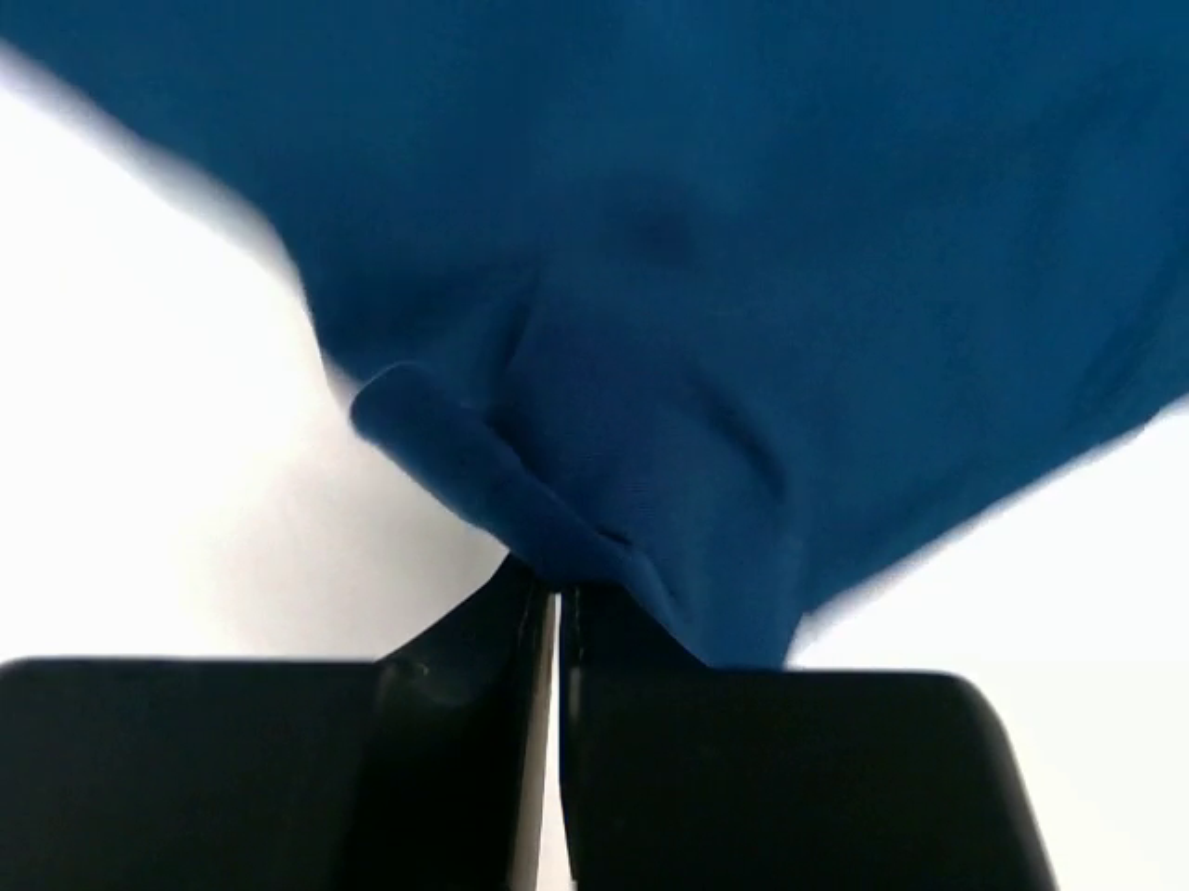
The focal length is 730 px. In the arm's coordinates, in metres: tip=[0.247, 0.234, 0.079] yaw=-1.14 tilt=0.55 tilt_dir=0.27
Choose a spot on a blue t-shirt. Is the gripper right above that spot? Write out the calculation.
Blue t-shirt: pixel (716, 296)
Going straight down, the gripper lands at: (556, 475)
Offset right in the picture: about 0.044 m
Offset up in the picture: about 0.041 m
Picture right, in the arm's axes = (cos(yaw), sin(yaw)) = (cos(-1.14), sin(-1.14)) = (0.418, -0.909)
Picture up, in the arm's axes = (-sin(yaw), cos(yaw)) = (0.909, 0.418)
Move = offset right * picture right + offset up * picture up = 0.044 * (0.418, -0.909) + 0.041 * (0.909, 0.418) = (0.056, -0.023) m
Target = tip + move = (0.247, 0.234) + (0.056, -0.023) = (0.303, 0.211) m
Length of the move = sqrt(0.056^2 + (-0.023)^2) = 0.061 m
Lined up (within 0.02 m)? 0.061 >= 0.02, so no
